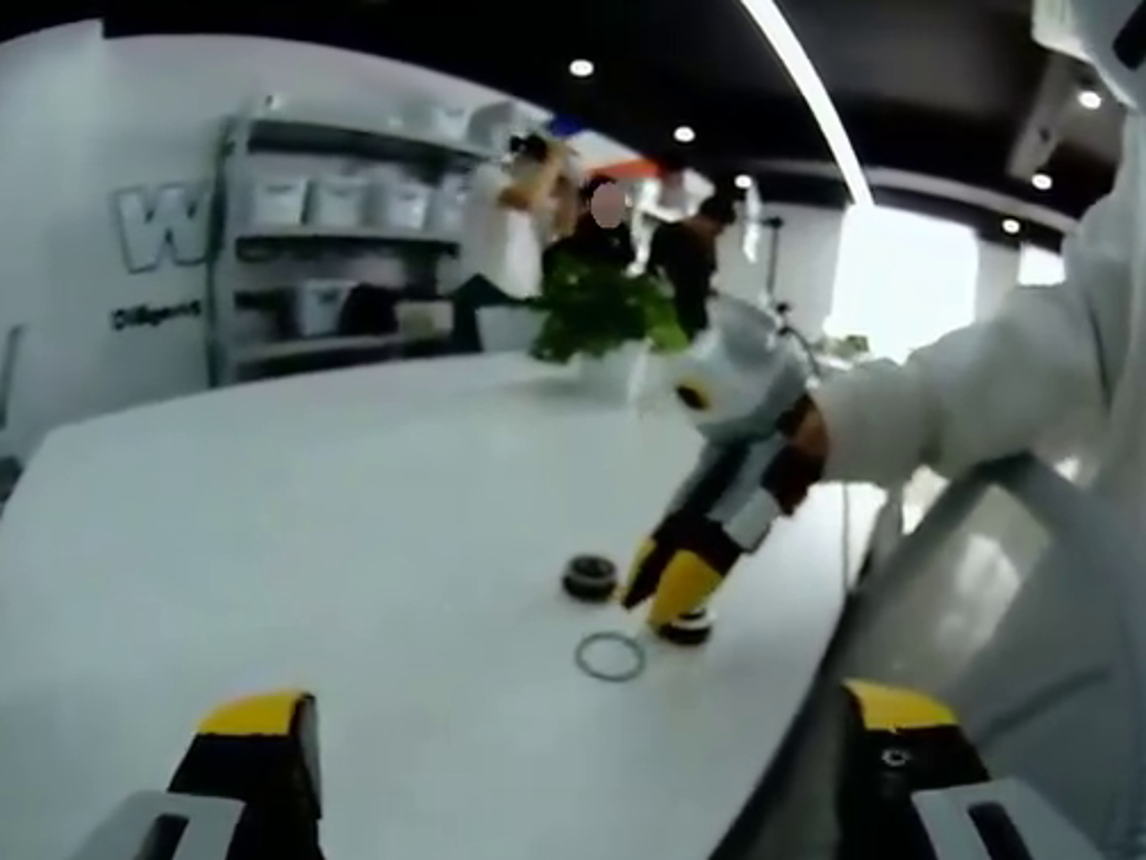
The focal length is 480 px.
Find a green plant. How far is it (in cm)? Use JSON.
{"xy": [599, 310], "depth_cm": 92.0}
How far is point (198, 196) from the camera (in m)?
1.619
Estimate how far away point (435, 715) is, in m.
0.236
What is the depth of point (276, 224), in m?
1.615
